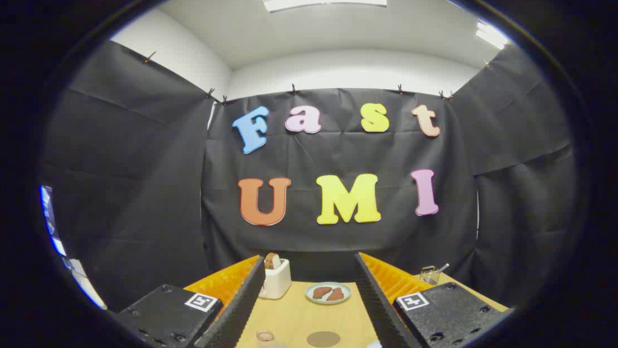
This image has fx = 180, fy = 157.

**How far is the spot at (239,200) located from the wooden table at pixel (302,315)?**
about 777 millimetres

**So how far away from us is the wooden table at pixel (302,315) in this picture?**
about 471 millimetres

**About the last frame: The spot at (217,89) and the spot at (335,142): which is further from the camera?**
the spot at (217,89)

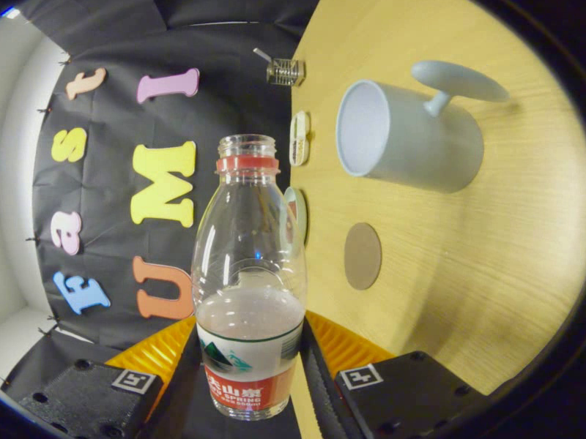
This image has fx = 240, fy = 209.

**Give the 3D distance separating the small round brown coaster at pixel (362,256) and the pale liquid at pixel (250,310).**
about 252 millimetres

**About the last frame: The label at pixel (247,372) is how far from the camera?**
about 91 millimetres

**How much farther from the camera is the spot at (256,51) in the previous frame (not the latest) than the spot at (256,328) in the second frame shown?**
1643 millimetres

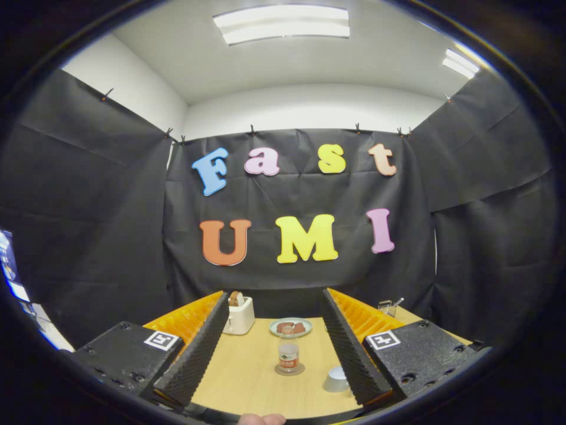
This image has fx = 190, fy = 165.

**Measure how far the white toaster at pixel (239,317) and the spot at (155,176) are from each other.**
about 1067 millimetres

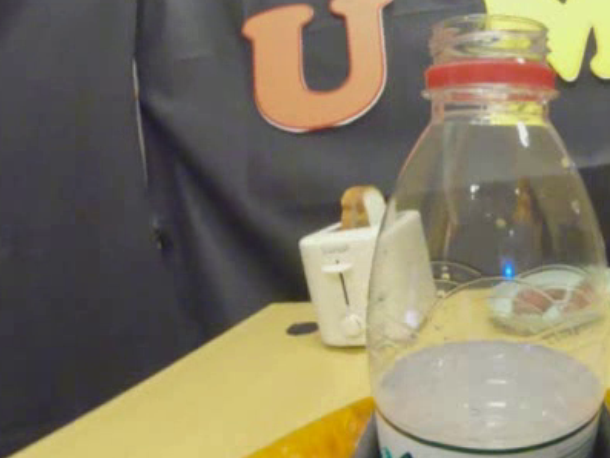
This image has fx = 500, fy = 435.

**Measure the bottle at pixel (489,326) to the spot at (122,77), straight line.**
about 1058 millimetres

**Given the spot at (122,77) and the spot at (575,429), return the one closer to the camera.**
the spot at (575,429)

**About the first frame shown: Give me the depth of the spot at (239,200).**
about 988 millimetres

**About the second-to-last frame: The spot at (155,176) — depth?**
about 1009 millimetres

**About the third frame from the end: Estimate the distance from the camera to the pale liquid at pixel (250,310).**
about 95 millimetres

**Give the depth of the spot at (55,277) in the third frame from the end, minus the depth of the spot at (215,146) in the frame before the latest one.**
-583 millimetres

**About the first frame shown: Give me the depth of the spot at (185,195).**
about 862 millimetres

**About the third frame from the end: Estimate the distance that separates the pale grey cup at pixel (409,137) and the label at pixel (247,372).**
about 163 millimetres

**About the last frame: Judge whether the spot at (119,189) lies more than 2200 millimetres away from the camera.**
no

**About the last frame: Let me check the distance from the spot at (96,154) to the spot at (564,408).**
about 992 millimetres

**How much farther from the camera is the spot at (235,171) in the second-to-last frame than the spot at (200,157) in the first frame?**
164 millimetres

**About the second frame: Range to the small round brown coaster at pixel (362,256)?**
about 318 millimetres

